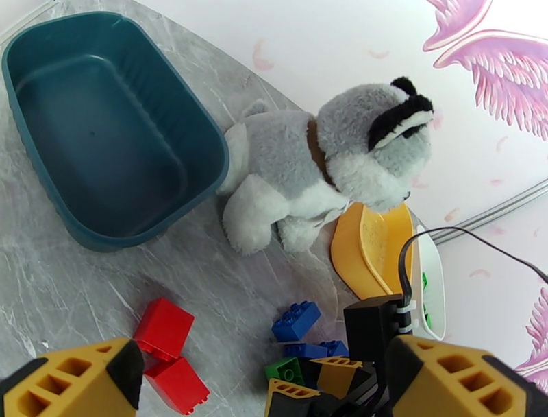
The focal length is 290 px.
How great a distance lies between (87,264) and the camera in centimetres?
19.7

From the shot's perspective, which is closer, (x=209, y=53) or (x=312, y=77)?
(x=209, y=53)

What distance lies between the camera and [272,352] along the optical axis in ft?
0.926

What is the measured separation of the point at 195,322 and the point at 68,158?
0.624 ft

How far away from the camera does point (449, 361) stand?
0.224 ft

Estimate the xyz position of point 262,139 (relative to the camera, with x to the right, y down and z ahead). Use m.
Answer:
(-0.004, -0.072, 0.269)

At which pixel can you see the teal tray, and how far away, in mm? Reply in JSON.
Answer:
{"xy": [103, 137], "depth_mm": 240}

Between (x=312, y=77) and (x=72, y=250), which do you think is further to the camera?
(x=312, y=77)

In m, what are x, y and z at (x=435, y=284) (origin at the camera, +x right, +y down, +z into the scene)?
(0.402, 0.163, 0.578)

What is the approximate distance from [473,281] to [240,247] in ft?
2.602

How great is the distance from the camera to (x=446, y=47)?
0.355 metres

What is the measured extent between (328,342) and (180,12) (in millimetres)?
539

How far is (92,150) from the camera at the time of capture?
0.228 meters

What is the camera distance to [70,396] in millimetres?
48

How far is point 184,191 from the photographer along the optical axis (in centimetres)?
27.9

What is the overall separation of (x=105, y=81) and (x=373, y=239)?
499mm

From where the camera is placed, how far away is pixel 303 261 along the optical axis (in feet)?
1.204

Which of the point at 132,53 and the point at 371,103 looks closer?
the point at 371,103
